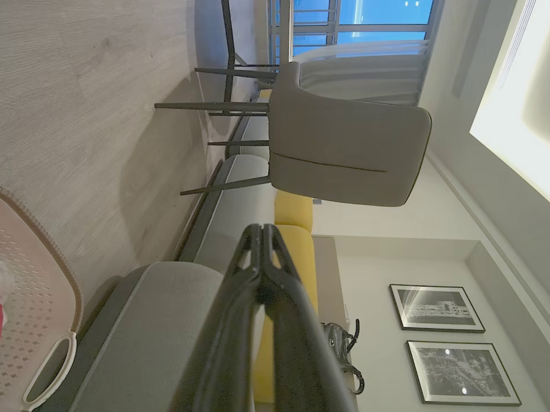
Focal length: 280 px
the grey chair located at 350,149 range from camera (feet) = 3.2
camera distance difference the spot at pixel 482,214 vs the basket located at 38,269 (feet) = 7.8
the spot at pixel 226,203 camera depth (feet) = 4.6
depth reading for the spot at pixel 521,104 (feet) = 7.6
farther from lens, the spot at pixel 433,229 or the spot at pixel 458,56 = spot at pixel 458,56
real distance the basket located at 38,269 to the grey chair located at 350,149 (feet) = 2.9
